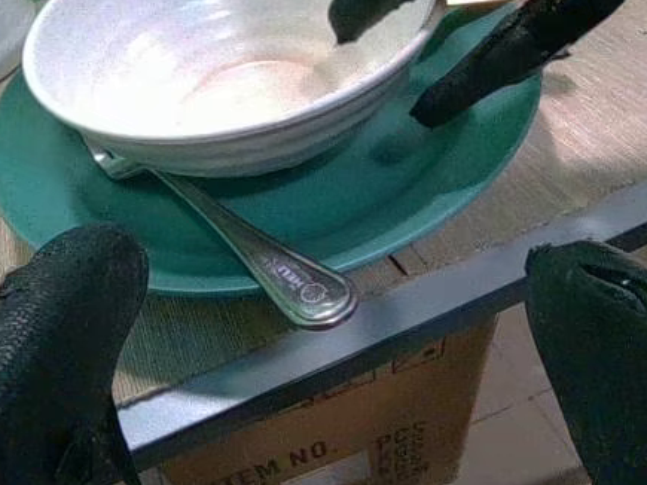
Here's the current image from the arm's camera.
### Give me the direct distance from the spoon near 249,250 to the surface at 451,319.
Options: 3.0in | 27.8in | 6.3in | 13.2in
3.0in

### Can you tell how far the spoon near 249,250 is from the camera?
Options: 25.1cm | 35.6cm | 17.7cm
17.7cm

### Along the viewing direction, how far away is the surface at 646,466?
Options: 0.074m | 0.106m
0.074m

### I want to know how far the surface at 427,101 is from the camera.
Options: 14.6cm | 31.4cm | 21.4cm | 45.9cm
21.4cm

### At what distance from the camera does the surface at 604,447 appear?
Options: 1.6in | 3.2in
3.2in

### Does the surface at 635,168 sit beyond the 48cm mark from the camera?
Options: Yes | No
No

